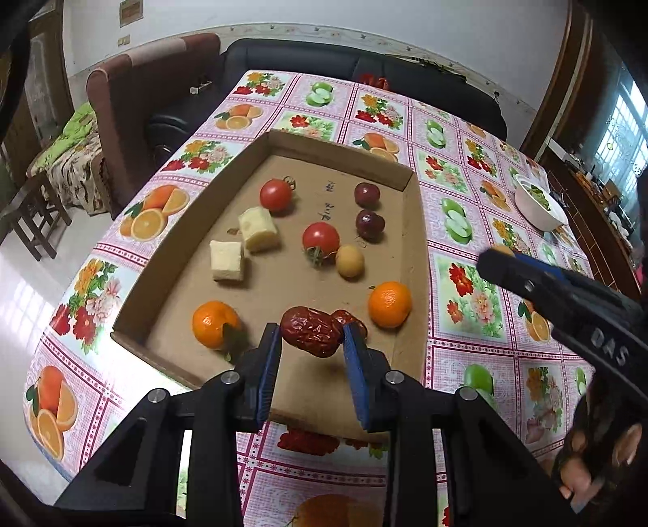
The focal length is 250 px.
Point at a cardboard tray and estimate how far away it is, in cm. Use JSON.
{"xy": [152, 326], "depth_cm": 16.6}
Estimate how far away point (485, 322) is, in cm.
21.3
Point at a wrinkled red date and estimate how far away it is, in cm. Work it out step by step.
Pixel: (311, 330)
Opposite edges: (282, 317), (340, 343)
Span in the image = √((340 − 282)² + (343 − 317)²) = 64 px
Real span ≈ 3.0 cm
Depth = focal length × real span / span in the image = 250 × 3.0 / 64 = 11.7 cm
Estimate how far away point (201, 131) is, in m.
0.344
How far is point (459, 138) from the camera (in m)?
0.422
